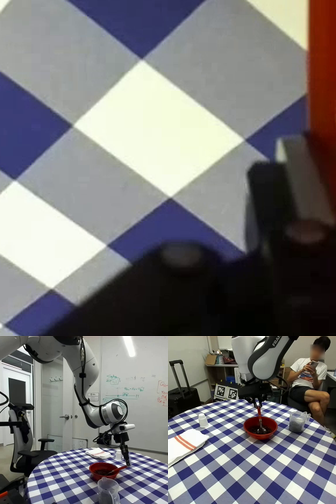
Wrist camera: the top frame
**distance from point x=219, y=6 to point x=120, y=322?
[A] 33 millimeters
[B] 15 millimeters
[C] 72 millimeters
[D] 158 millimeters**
[D]

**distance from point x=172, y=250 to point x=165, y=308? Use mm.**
15 millimeters

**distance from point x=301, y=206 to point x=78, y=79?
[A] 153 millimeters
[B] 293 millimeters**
[A]

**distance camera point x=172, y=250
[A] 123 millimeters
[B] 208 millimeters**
[A]

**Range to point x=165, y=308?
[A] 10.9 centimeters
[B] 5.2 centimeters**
[A]

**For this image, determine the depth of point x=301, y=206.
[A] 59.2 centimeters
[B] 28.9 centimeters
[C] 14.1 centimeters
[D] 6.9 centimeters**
[C]

